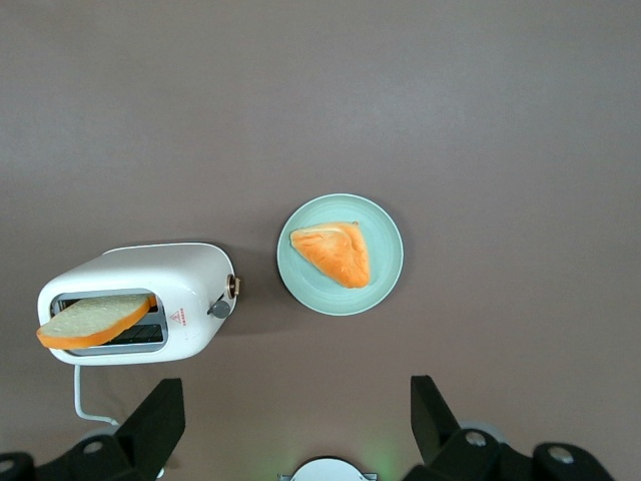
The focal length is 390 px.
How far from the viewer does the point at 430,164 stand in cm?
60.5

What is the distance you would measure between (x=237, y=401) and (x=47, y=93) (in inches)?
23.57

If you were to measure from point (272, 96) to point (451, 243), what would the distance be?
36.6 cm

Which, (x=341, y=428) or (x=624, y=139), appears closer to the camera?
(x=624, y=139)

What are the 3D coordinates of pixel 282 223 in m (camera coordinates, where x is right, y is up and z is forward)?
(-0.068, 0.028, 0.630)

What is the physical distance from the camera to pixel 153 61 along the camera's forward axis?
0.58 meters

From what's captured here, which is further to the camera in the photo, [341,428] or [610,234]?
[341,428]

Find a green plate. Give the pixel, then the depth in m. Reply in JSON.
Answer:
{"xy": [385, 287], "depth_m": 0.629}

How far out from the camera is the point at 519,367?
2.217ft

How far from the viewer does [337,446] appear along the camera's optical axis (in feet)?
2.35

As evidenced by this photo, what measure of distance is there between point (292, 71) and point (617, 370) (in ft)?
2.46

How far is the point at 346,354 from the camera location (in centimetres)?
67.7

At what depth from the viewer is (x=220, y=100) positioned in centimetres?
59.1

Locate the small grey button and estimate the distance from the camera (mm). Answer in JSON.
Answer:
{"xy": [218, 309], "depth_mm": 507}

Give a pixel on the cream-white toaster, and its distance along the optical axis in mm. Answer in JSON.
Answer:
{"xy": [150, 276], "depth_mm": 486}

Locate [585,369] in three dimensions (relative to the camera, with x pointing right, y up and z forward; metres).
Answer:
(0.460, -0.226, 0.674)

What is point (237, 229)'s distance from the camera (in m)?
0.63

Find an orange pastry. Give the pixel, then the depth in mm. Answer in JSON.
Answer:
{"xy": [336, 254], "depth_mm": 589}

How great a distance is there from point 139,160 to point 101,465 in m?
0.61

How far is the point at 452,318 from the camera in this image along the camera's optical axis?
2.159 ft
